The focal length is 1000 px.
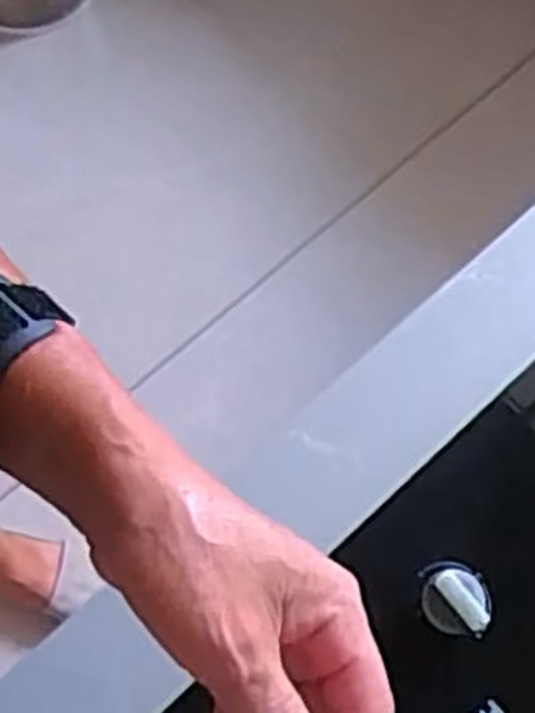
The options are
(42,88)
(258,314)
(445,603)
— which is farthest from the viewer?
(42,88)

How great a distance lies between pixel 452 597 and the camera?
62.1cm

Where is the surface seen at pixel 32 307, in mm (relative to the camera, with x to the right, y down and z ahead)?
(-91, -19, 382)

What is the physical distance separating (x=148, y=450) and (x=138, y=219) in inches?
54.17

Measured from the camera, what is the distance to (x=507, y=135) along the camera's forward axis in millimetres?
1593

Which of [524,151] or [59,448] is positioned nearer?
[59,448]

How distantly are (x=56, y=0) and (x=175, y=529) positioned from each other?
1590 mm

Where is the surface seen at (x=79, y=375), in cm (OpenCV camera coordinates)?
(-7.0, 0.7, 36.7)

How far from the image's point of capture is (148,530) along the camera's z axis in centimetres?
33.8

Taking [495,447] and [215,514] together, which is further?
[495,447]

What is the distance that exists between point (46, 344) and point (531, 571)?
428 millimetres

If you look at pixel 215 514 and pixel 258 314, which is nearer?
pixel 215 514

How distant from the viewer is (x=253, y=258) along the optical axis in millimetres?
1608

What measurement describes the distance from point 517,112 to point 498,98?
39 mm

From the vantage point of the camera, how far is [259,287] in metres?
1.584

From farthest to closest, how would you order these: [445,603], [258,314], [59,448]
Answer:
[258,314]
[445,603]
[59,448]

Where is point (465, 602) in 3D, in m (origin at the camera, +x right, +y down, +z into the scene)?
(0.122, 0.151, 0.618)

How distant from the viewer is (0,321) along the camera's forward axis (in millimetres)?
372

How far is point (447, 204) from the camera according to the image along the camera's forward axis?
5.195 feet

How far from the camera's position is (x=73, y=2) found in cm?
175.0

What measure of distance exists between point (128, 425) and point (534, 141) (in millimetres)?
1350

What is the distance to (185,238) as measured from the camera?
1.647 m
